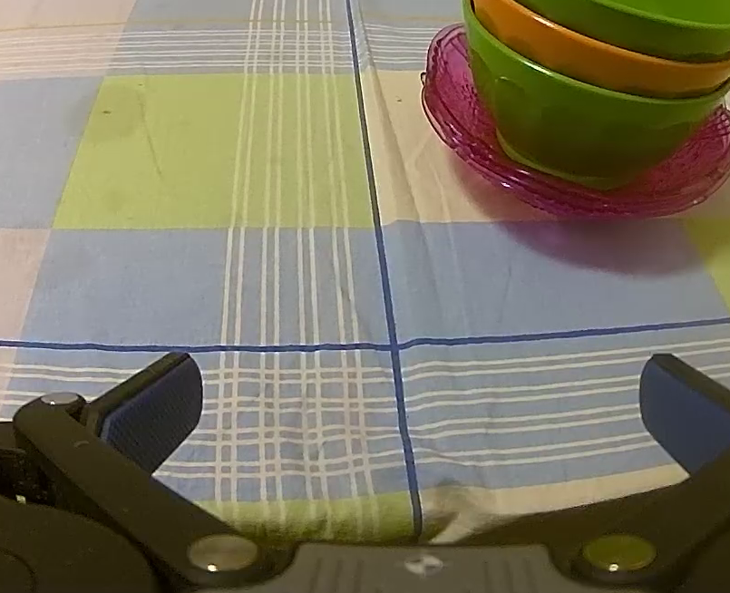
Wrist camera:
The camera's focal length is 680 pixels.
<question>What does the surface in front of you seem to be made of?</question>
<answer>Woven fabric</answer>
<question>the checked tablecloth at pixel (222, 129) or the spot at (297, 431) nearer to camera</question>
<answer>The spot at (297, 431)</answer>
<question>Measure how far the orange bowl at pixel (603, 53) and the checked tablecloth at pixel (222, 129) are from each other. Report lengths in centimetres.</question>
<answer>23.2 cm</answer>
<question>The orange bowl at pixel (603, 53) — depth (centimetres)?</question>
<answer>25.3 cm</answer>
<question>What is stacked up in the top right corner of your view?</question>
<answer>Green and orange bowls</answer>
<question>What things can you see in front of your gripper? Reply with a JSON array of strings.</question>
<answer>["green bowl", "orange bowl", "green bowl", "pink plate", "checked cloth"]</answer>
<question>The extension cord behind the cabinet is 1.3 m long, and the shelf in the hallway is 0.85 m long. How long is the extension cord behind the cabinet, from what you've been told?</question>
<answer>The extension cord behind the cabinet is 1.3 m long.</answer>
